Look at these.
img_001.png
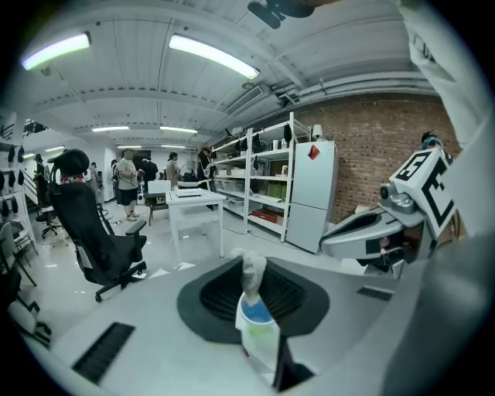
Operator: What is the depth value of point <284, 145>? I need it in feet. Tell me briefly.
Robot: Somewhere near 5.4 ft.
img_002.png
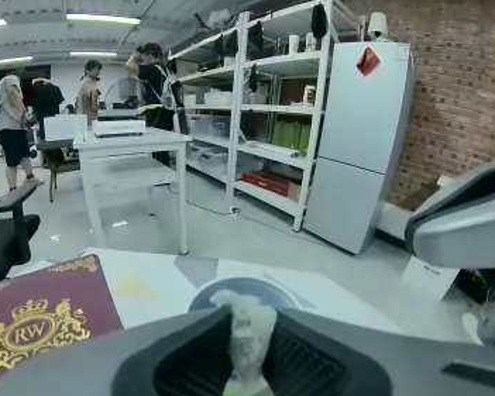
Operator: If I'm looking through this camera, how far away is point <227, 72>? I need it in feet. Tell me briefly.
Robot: Close to 7.3 ft.
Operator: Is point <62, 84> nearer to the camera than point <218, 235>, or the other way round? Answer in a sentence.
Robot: That would be point <218, 235>.
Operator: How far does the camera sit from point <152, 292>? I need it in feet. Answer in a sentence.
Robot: It's 0.7 ft away.
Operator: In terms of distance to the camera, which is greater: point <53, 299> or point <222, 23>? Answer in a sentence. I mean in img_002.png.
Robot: My answer is point <222, 23>.
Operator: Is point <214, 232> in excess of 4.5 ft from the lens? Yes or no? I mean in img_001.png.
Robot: Yes
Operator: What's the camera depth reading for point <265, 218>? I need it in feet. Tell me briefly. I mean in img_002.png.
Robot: Estimated at 6.7 ft.
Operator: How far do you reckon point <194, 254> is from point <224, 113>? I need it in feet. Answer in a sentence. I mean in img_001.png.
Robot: I'd say 10.5 ft.
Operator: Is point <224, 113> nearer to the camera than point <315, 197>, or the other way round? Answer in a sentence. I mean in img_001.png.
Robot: Point <315, 197> is closer.
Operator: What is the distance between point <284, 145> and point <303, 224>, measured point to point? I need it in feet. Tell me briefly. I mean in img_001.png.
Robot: Around 4.0 ft.
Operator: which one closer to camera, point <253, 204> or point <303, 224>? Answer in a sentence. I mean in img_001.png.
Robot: Point <303, 224> is the nearer one.
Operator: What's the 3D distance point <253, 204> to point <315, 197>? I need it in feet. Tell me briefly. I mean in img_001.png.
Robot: roughly 5.1 ft
